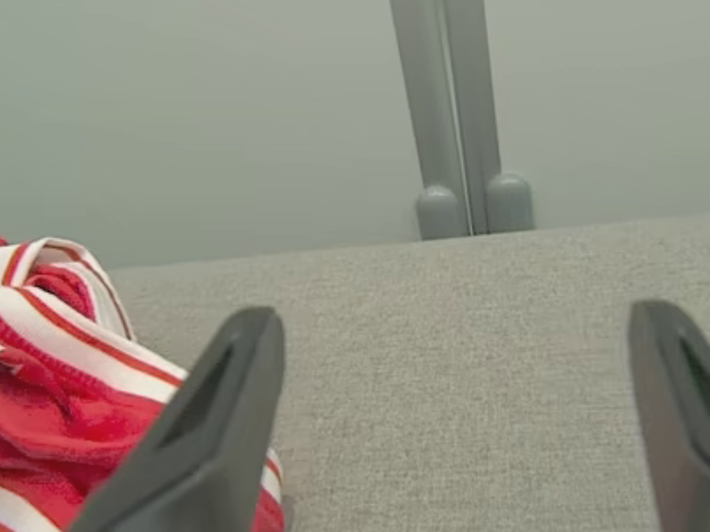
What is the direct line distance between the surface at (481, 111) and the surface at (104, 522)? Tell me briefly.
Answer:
roughly 645 mm
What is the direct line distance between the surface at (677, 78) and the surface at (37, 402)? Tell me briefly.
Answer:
roughly 556 mm
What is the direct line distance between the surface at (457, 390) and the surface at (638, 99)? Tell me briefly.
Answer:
roughly 424 mm
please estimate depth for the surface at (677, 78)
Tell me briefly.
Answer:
Roughly 659 mm from the viewpoint.
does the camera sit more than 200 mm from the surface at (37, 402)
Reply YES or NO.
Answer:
YES
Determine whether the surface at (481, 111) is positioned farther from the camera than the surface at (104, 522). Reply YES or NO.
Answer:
YES
